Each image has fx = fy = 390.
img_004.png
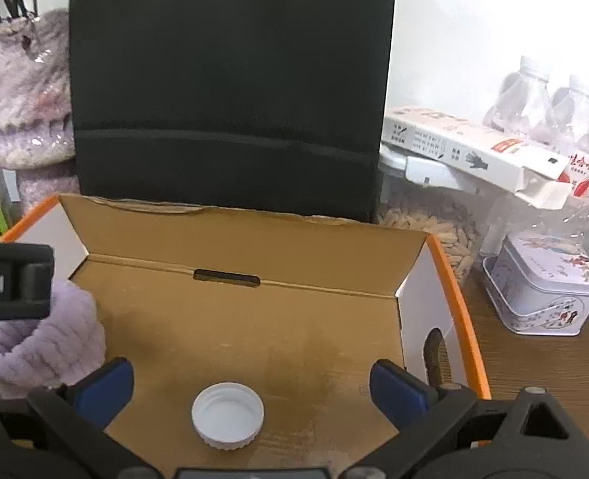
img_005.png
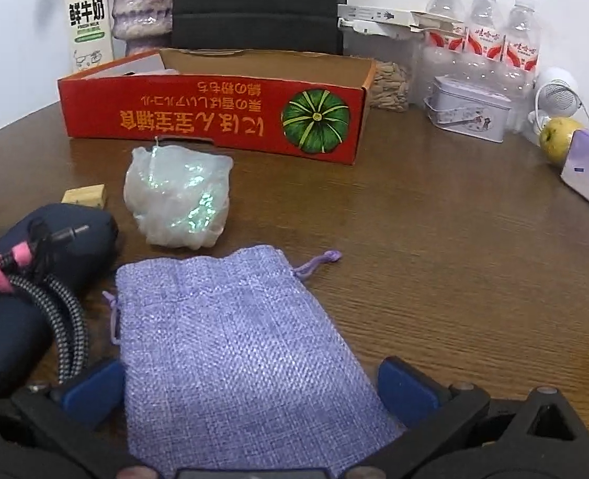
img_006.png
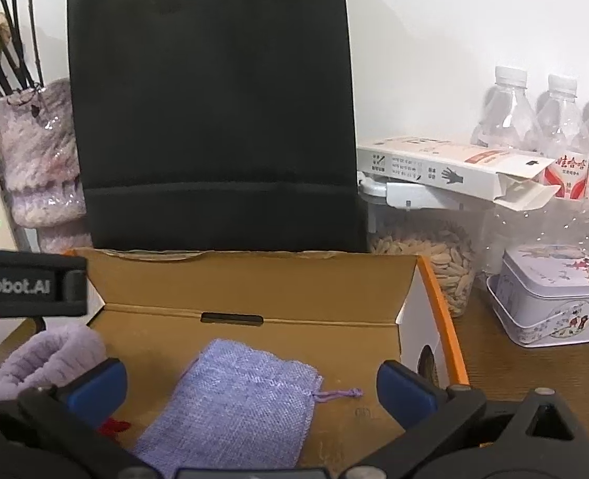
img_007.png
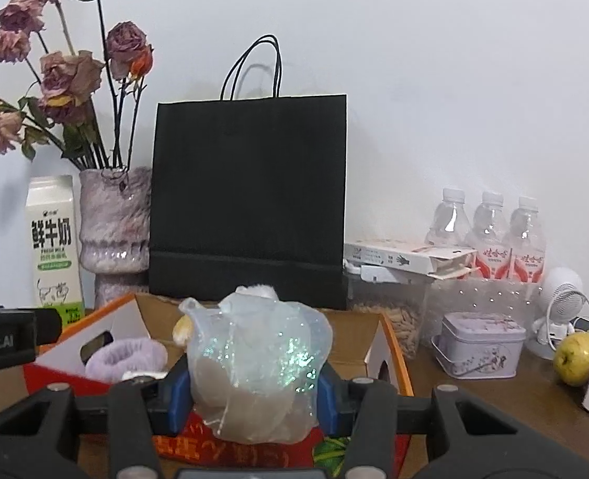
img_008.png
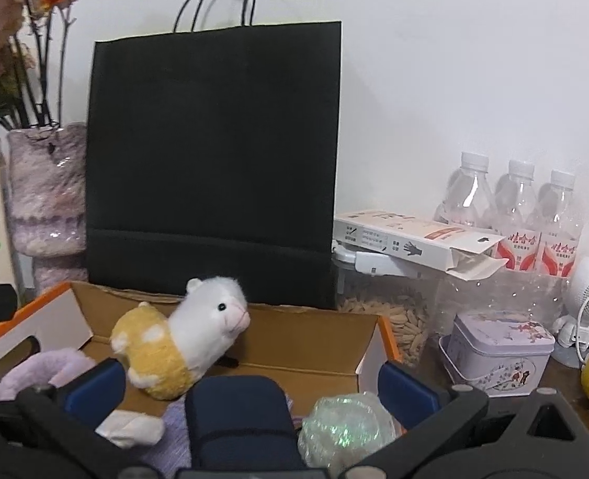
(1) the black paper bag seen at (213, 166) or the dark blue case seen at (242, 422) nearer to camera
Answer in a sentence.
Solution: The dark blue case is nearer.
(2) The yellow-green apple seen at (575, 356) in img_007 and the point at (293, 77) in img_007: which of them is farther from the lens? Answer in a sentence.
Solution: My answer is the point at (293, 77) in img_007.
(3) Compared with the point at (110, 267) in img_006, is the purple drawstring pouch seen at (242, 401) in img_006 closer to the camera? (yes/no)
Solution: Yes
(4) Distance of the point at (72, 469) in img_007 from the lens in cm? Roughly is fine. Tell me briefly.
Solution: 5 centimetres.
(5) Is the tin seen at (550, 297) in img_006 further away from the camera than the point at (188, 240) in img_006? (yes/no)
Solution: No
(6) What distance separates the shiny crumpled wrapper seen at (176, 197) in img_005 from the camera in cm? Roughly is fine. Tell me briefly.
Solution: Approximately 19 centimetres.
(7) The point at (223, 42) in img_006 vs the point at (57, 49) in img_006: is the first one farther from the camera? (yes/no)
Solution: No
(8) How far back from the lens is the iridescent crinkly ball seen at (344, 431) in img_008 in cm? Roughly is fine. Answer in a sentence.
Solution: It's 20 centimetres away.
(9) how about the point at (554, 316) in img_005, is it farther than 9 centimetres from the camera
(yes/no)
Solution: Yes
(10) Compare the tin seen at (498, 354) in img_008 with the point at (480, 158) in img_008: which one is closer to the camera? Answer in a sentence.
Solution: The tin seen at (498, 354) in img_008 is in front.
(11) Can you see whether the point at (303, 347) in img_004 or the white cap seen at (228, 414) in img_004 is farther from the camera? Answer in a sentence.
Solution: My answer is the point at (303, 347) in img_004.
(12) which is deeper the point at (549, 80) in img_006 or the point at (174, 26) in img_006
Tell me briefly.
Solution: the point at (549, 80) in img_006
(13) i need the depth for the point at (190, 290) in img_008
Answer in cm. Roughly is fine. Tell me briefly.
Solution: Roughly 32 centimetres from the viewpoint.
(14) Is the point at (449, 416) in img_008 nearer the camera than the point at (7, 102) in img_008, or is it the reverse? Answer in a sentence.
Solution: The point at (449, 416) in img_008 is in front.
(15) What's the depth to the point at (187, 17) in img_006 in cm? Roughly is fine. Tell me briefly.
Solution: Roughly 26 centimetres from the viewpoint.
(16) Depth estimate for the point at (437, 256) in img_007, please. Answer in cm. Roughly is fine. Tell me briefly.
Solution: About 41 centimetres from the camera.
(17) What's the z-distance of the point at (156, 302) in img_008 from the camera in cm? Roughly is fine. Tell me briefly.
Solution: Depth: 37 centimetres.
